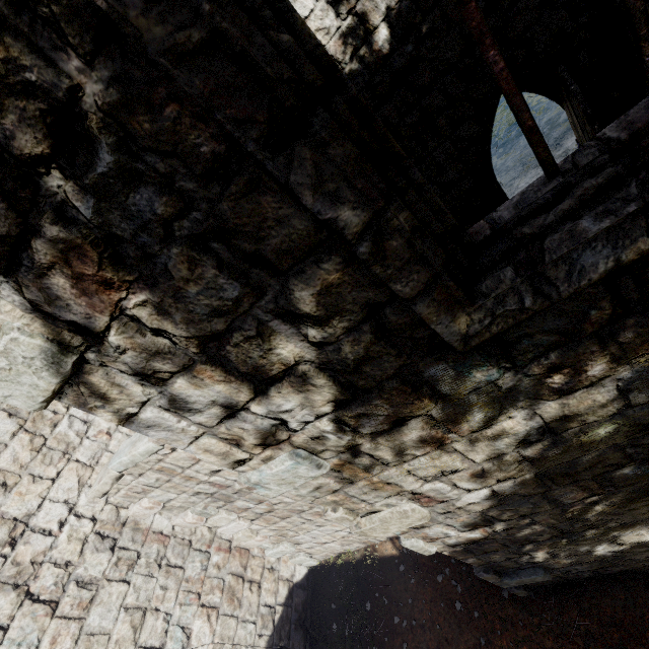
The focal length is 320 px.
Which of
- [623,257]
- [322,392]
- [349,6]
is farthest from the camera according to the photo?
[349,6]

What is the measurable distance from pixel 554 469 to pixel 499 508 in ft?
2.52

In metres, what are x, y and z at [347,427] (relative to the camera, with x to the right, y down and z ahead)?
(0.15, 0.66, 2.08)

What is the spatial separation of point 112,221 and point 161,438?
1520 mm

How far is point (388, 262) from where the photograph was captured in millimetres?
1241

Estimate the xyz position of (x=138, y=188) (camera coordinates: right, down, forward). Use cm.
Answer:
(-64, -47, 112)

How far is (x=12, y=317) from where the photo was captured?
1.49 metres

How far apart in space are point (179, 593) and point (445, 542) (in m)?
5.60

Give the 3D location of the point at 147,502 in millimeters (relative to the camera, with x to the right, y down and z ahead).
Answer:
(-3174, 3192, 5820)

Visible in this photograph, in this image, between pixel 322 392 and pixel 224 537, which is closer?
pixel 322 392

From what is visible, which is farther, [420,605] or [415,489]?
[420,605]

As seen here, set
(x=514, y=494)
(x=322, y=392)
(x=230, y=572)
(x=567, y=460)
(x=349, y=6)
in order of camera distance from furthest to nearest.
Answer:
(x=230, y=572) > (x=349, y=6) > (x=514, y=494) > (x=567, y=460) > (x=322, y=392)

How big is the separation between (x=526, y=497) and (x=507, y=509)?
10.8 inches

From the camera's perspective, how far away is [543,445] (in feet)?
7.32

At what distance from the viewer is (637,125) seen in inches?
45.0

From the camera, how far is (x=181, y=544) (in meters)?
6.63

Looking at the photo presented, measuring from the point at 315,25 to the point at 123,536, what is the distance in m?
9.30

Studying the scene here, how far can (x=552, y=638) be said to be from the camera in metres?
4.62

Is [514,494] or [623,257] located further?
[514,494]

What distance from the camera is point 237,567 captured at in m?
7.16

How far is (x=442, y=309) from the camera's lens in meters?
1.40

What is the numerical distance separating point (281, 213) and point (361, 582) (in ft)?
28.2

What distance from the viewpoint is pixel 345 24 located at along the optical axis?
4.95m
